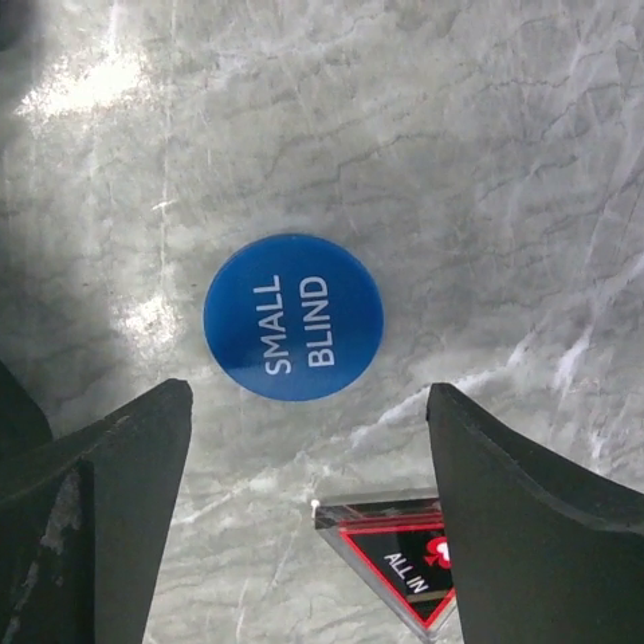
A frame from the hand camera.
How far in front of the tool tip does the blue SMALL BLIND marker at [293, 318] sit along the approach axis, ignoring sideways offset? 2.0 cm
